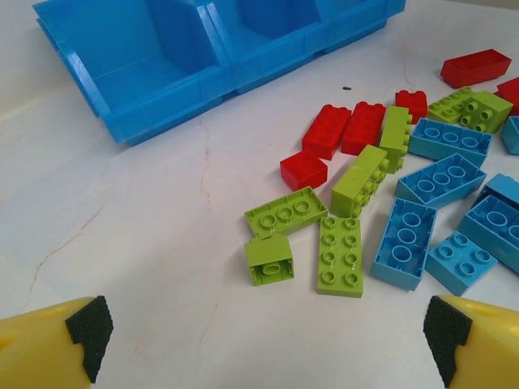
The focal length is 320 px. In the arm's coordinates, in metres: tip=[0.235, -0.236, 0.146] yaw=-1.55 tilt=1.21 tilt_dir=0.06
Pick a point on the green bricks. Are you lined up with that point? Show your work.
Green bricks: at (328, 242)
Going straight down, the gripper lands: below the picture
Gap right in the picture ≈ 0.037 m
Gap up in the picture ≈ 0.100 m
Picture right, in the arm's axes = (cos(yaw), sin(yaw)) = (cos(-1.55), sin(-1.55)) = (0.021, -1.000)
Picture up, in the arm's axes = (-sin(yaw), cos(yaw)) = (1.000, 0.021)
Move = gap right × picture right + gap up × picture up = 0.037 × (0.021, -1.000) + 0.100 × (1.000, 0.021) = (0.101, -0.035) m
Target = tip + move = (0.235, -0.236) + (0.101, -0.035) = (0.336, -0.271) m
Distance to move = √(0.101² + (-0.035)²) = 0.107 m
Lined up (within 0.02 m)? 0.107 ≥ 0.02, so no
